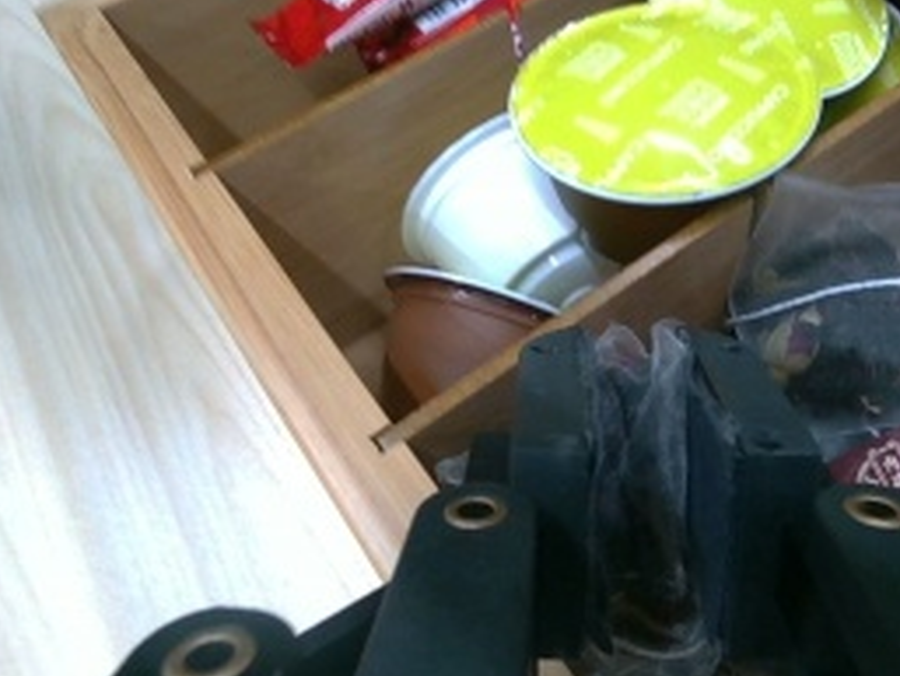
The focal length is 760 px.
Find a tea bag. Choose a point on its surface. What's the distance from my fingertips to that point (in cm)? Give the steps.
Where the fingertips would meet: pixel (622, 383), depth ≈ 11.2 cm
Tea bag: pixel (877, 313), depth ≈ 12.7 cm
Ahead = object depth - fingertip depth = 12.7 - 11.2 = 1.5 cm
Right of the fingertips ≈ 4.4 cm
Down from the fingertips ≈ -1.1 cm
Distance = sqrt(ahead^2 + right^2 + down^2) = sqrt(1.5^2 + 4.4^2 + (-1.1)^2) = 4.8 cm
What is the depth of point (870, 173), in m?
0.144
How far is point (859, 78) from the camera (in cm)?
15.5
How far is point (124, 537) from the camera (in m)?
0.182
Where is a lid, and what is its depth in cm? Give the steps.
Pixel: (663, 103)
Opposite edges: (509, 103), (821, 103)
Apparent size = 821 - 509 = 312 px
Real size ≈ 5.3 cm
Distance = focal length * real size / apparent size = 760 * 5.3 / 312 = 12.9 cm
